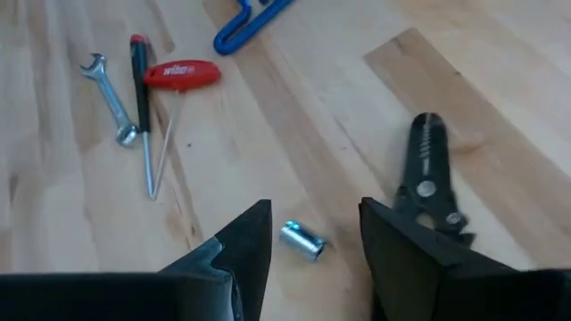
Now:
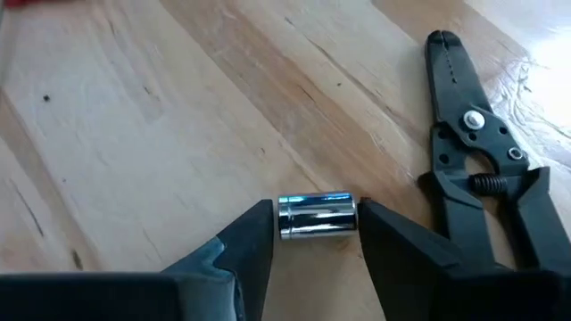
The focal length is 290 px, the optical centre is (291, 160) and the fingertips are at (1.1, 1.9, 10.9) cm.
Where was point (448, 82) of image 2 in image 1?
[418, 156]
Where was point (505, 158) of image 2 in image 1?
[444, 221]
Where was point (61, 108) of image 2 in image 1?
[194, 151]
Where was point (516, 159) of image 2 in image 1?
[452, 223]
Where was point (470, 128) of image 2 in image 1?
[421, 195]
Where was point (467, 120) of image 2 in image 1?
[420, 188]
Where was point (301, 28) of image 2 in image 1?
[329, 106]
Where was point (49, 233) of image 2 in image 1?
[184, 214]
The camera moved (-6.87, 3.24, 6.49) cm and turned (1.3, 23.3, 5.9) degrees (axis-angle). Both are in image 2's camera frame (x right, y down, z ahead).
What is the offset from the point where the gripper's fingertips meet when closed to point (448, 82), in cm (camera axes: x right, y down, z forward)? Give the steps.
Same point in image 1: (418, 156)
Lens distortion: small
With the camera's turn undone = (418, 156) rotated by (-1.3, -23.3, -5.9) degrees = (292, 157)
Disparity in x = 292 - 448 = -156 px
Pixels from centre = 292 - 291 = 1 px
Depth = (focal length * move right - pixels from centre * move ahead) / disparity = (290 * (-6.87) - 1 * 6.49) / (-156) = (-1992.3 - 6.49) / (-156) = -1998.79 / (-156) = 12.8 cm
Right of the camera = (x - centre x) * depth / focal length = (448 - 291) * 12.8 / 290 = 6.9 cm
Down from the camera = (y - centre y) * depth / focal length = (82 - 160) * 12.8 / 290 = -3.4 cm
Offset = (right, down, depth) - fingertips = (6.9, -3.4, 12.8) - (1.1, 1.9, 10.9) = (5.8, -5.3, 1.9) cm
Between the fingers? no
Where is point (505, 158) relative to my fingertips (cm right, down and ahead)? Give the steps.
Same point in image 1: (444, 221)
Lens distortion: small
With the camera's turn undone = (444, 221) rotated by (-1.3, -23.3, -5.9) degrees = (319, 212)
Disparity in x = 319 - 505 = -186 px
Pixels from centre = 319 - 291 = 28 px
Depth = (focal length * move right - pixels from centre * move ahead) / disparity = (290 * (-6.87) - 28 * 6.49) / (-186) = (-1992.3 - 181.72) / (-186) = -2174.02 / (-186) = 11.7 cm
Right of the camera = (x - centre x) * depth / focal length = (505 - 291) * 11.7 / 290 = 8.6 cm
Down from the camera = (y - centre y) * depth / focal length = (158 - 160) * 11.7 / 290 = -0.1 cm
Offset = (right, down, depth) - fingertips = (8.6, -0.1, 11.7) - (1.1, 1.9, 10.9) = (7.5, -2.0, 0.8) cm
Between the fingers? no
